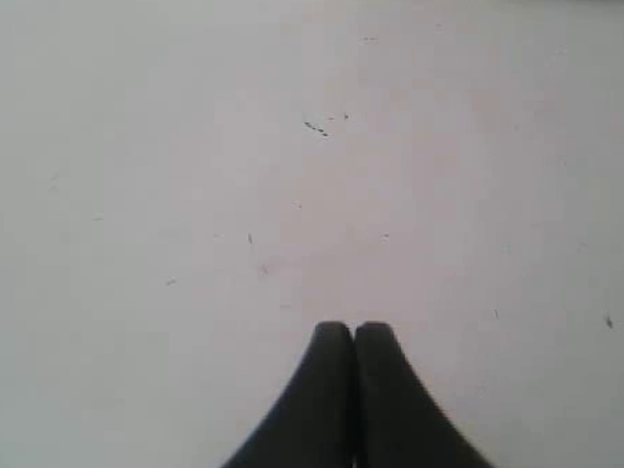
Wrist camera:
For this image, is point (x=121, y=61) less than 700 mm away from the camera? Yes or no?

Yes

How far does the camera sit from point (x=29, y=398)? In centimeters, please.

23.7 cm

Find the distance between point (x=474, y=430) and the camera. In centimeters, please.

22.6 cm

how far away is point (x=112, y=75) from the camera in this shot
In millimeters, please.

344 mm

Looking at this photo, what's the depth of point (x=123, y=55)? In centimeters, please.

35.4 cm

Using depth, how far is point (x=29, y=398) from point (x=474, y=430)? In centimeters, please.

14.8 cm

